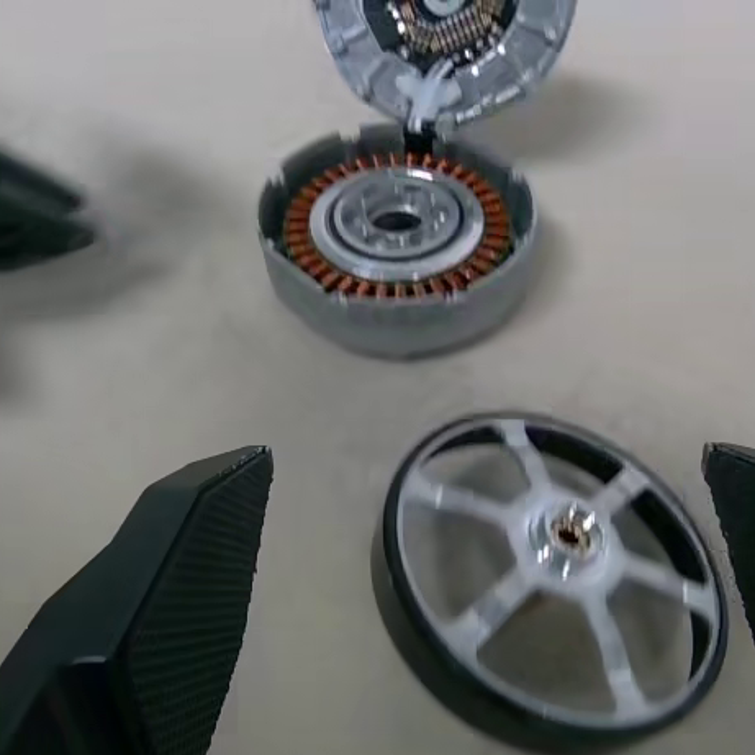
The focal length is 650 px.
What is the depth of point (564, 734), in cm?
12.6
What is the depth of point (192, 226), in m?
0.25
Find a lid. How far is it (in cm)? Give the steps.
Location: (438, 64)
Opposite edges: (339, 67), (551, 67)
Size in pixels = 551 − 339 = 212 px
Physical size ≈ 7.4 cm
Distance = focal length × physical size ÷ size in pixels = 650 × 7.4 ÷ 212 = 22.7 cm
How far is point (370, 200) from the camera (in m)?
0.22
